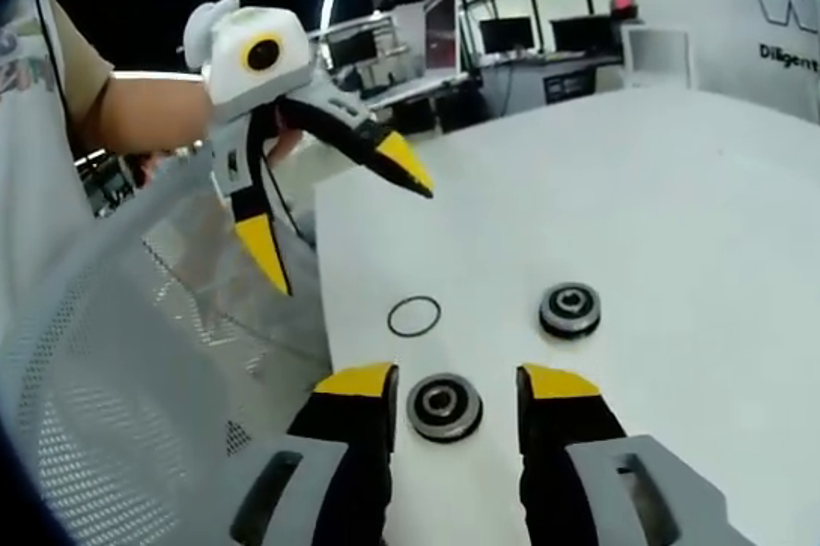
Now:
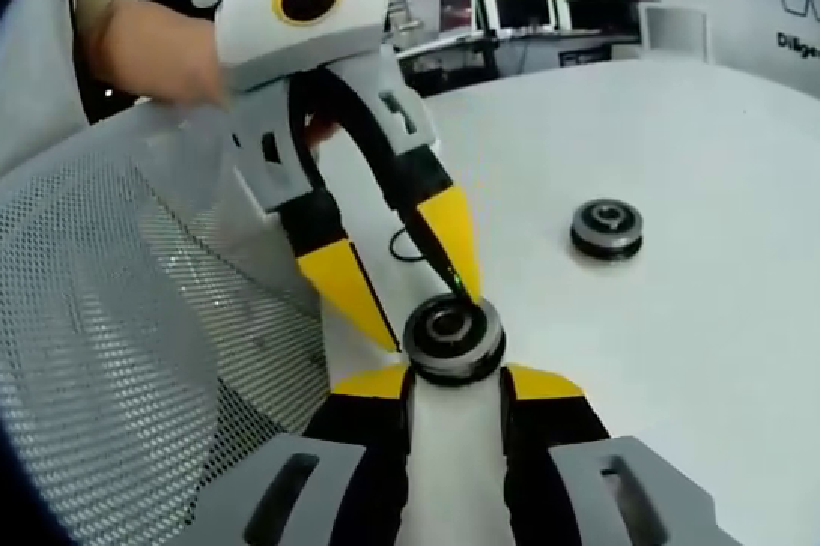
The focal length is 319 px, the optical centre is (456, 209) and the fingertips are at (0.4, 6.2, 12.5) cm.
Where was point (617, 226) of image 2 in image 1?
[578, 310]
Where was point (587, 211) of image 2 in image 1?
[553, 297]
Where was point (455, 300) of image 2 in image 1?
[444, 380]
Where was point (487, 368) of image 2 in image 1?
[471, 429]
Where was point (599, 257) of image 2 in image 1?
[563, 337]
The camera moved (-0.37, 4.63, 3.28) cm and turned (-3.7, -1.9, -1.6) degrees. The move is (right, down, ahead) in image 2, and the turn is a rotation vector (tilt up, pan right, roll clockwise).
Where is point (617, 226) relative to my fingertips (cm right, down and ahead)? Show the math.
In image 1: (578, 310)
Lens distortion: too large to triangulate
Estimated depth ≈ 15.6 cm
Right of the camera ≈ 8.7 cm
Down from the camera ≈ 0.9 cm
Offset = (right, down, depth) - fingertips = (8.7, 0.9, 15.6) - (0.4, 6.2, 12.5) = (8.3, -5.3, 3.1) cm
Is that point where the fingertips would close? no
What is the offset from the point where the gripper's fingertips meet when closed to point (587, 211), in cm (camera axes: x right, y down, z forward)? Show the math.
In image 1: (553, 297)
Lens distortion: too large to triangulate
Estimated depth ≈ 17.4 cm
Right of the camera ≈ 7.6 cm
Down from the camera ≈ 0.1 cm
Offset = (right, down, depth) - fingertips = (7.6, 0.1, 17.4) - (0.4, 6.2, 12.5) = (7.2, -6.1, 4.9) cm
Is that point where the fingertips would close? no
